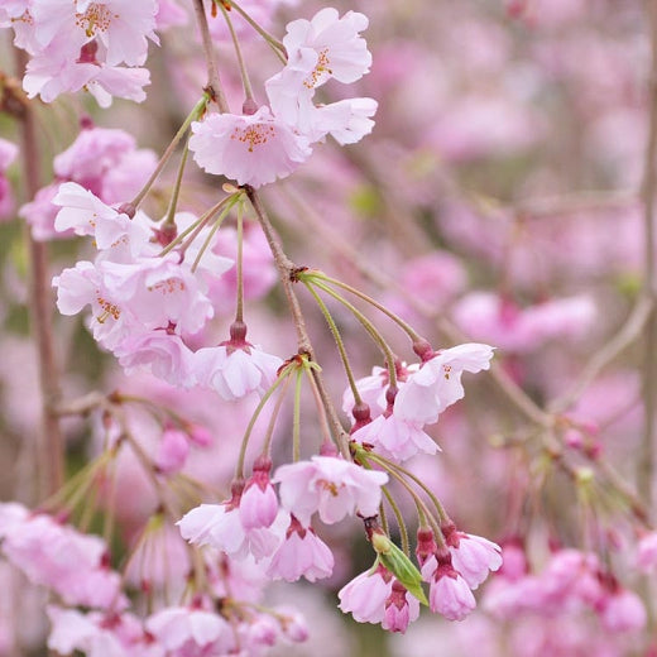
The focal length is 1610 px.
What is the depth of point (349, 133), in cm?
39.0
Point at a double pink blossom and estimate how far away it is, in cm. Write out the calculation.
Position in the image: (329, 489)
Opposite edges: (273, 480), (380, 490)
Size in pixels = sqrt((380 - 273)**2 + (490 - 480)**2) = 107 px
Real size ~ 2.4 cm
Depth = focal length * real size / size in pixels = 1610 * 2.4 / 107 = 36.1 cm
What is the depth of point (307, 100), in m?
0.38
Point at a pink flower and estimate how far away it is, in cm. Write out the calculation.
Position in the image: (82, 77)
Opposite edges: (25, 73), (148, 84)
Size in pixels = sqrt((148 - 25)**2 + (84 - 73)**2) = 123 px
Real size ~ 3.1 cm
Depth = focal length * real size / size in pixels = 1610 * 3.1 / 123 = 40.6 cm
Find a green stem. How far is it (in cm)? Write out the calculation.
Position in the image: (240, 265)
Opposite edges: (240, 202), (240, 322)
Size in pixels = 322 - 202 = 120 px
Real size ~ 2.9 cm
Depth = focal length * real size / size in pixels = 1610 * 2.9 / 120 = 38.9 cm
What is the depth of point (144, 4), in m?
0.38
